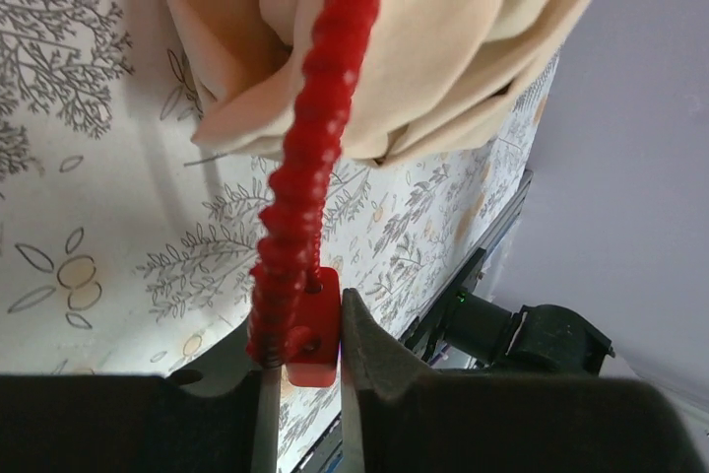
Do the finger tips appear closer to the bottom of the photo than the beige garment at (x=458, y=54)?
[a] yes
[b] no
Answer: a
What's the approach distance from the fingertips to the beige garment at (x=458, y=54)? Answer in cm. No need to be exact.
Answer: 1 cm
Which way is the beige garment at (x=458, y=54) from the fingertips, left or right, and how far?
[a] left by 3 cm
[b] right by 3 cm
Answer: b
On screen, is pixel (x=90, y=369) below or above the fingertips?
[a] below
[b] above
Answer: a
